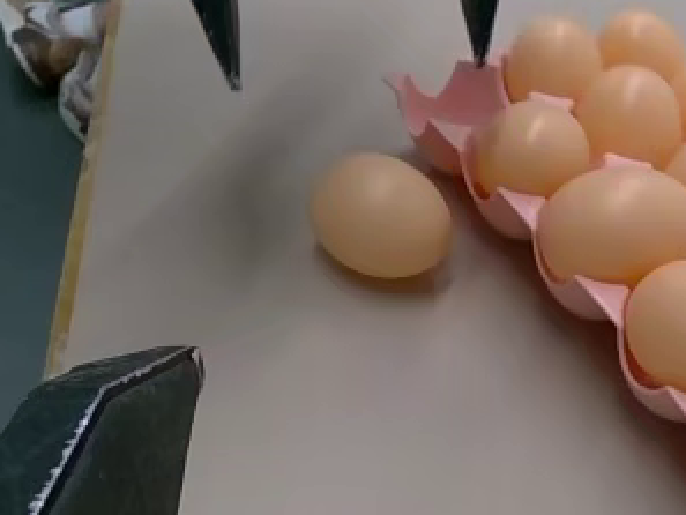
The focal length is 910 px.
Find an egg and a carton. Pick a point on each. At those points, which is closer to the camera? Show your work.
Egg: at (382, 215), depth ≈ 28.9 cm
Carton: at (430, 114), depth ≈ 35.5 cm
Compare the depths: 28.9 < 35.5
Answer: egg
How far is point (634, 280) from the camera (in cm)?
27.3
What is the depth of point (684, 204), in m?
0.280
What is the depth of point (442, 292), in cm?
30.9
